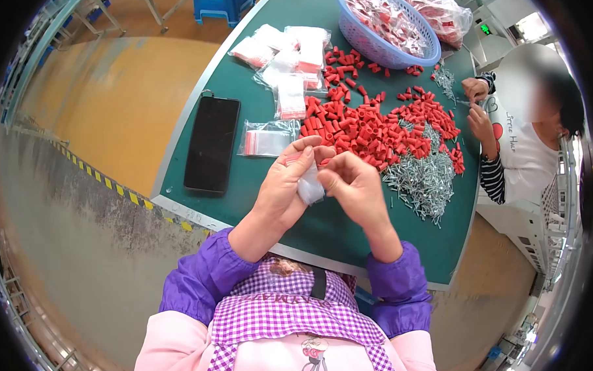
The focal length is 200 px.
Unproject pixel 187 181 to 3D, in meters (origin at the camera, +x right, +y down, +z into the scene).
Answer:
(-0.178, -0.007, 0.296)

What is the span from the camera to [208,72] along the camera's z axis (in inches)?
12.50

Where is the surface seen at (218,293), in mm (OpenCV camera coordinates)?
(-116, 162, 253)

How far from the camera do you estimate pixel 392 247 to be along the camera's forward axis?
9.92 inches

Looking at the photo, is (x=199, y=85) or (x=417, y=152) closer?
(x=199, y=85)

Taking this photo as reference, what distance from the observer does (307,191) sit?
0.915 feet

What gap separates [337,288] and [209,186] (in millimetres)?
278

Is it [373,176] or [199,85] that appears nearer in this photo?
[373,176]

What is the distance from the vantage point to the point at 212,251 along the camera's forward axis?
0.843 ft

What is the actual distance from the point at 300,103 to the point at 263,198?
0.184 metres

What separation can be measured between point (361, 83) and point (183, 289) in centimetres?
50.5

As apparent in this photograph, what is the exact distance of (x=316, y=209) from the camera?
13.09 inches

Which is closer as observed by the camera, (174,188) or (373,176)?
(373,176)

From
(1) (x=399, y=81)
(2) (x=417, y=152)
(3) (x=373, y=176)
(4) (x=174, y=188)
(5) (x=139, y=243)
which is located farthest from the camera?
(5) (x=139, y=243)

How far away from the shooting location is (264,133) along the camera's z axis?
0.325 m

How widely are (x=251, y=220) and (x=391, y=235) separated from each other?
0.637 feet

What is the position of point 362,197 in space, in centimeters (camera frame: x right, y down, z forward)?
(8.4, 1.4, 24.5)

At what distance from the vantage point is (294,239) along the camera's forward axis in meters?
0.341

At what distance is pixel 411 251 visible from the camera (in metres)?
0.267

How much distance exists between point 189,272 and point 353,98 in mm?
428

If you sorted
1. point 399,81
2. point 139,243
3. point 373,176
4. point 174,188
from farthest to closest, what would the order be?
point 139,243 > point 399,81 > point 174,188 > point 373,176

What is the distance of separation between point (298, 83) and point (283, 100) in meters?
0.045

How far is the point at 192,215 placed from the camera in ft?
1.018
